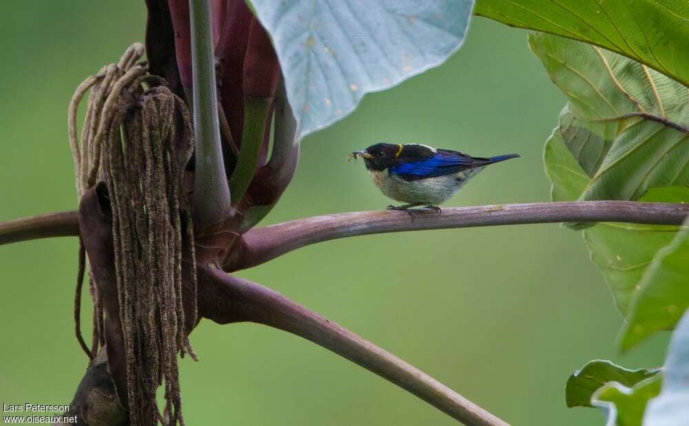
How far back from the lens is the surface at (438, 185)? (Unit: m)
about 0.851m
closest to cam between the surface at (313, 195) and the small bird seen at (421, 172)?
the small bird seen at (421, 172)
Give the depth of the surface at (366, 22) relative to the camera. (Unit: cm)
about 46.3cm
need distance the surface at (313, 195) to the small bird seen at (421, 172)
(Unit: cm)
about 20.1cm
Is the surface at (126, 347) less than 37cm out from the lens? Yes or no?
no
